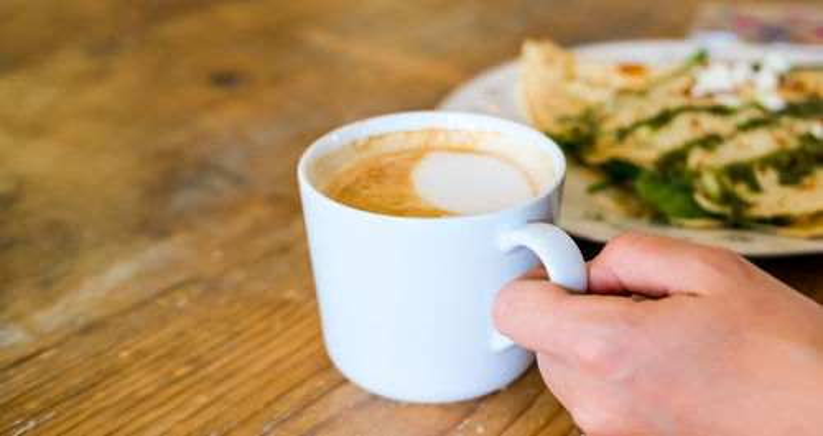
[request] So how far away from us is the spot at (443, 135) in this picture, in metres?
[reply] Estimated at 0.391 metres.
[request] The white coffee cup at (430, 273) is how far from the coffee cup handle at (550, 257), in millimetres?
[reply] Just about 37 millimetres.
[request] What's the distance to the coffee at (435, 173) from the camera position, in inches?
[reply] I'd estimate 15.1 inches.
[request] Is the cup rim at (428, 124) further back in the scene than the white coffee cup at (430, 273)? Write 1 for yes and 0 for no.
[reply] 1
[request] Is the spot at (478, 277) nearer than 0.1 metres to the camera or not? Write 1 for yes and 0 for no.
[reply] 0
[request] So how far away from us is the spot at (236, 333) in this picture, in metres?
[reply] 0.393 metres from the camera.
